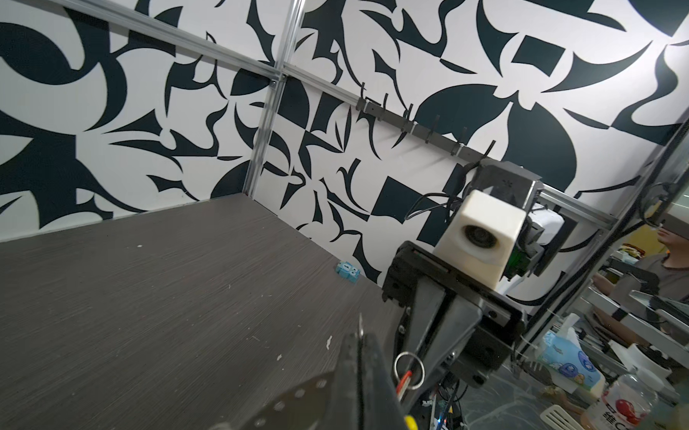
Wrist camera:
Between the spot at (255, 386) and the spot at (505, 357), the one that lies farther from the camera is the spot at (255, 386).
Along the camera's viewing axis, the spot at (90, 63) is 496 mm out.
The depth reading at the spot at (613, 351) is 976 mm.
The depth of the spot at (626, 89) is 524 mm.
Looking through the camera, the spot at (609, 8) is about 508 mm away.
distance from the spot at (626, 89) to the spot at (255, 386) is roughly 935 mm
